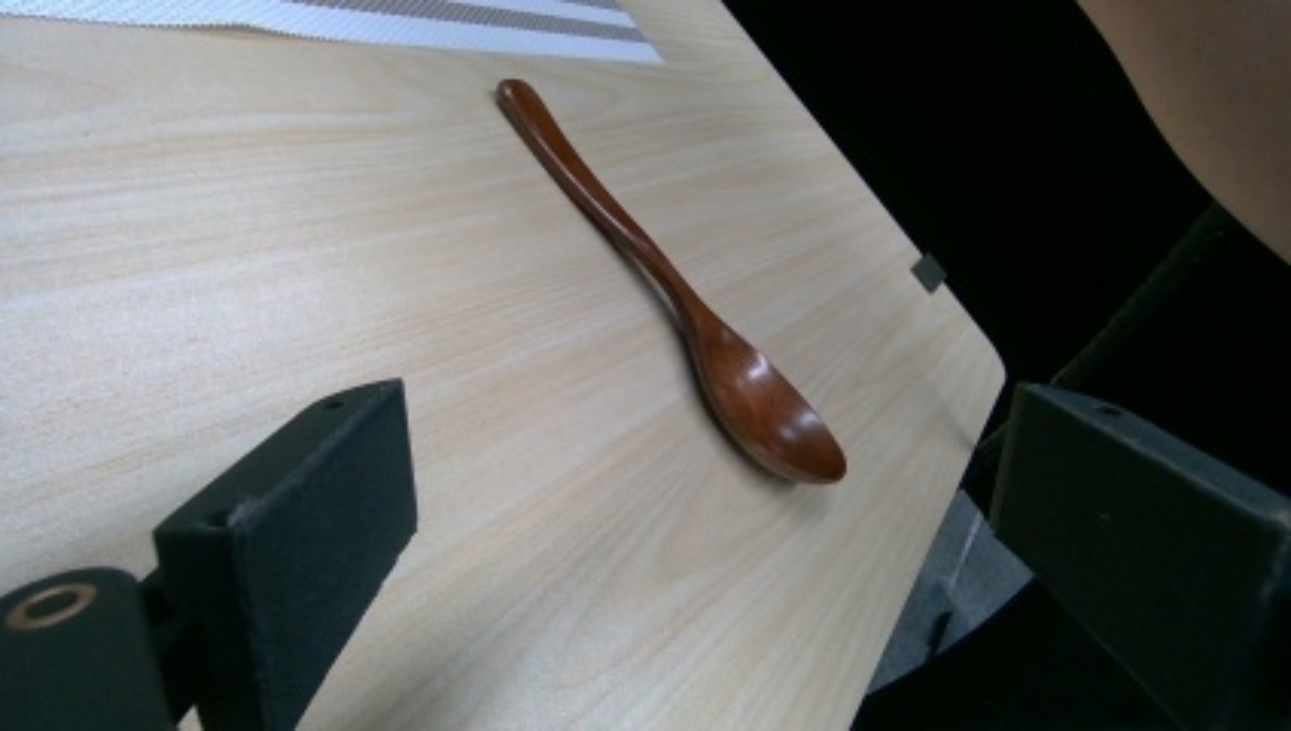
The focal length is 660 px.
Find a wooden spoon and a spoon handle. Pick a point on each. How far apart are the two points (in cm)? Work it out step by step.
Wooden spoon: at (765, 412), depth ≈ 21.5 cm
Spoon handle: at (522, 105), depth ≈ 23.5 cm
Gap in the image plane ≈ 13.7 cm
Depth gap = 23.5 − 21.5 = 2.0 cm
Straight-line distance = √(gap in the image plane² + depth gap²) = √(13.7² + 2.0²) = 13.8 cm
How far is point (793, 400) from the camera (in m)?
0.222
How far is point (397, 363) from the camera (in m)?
0.159
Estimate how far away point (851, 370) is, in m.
0.298
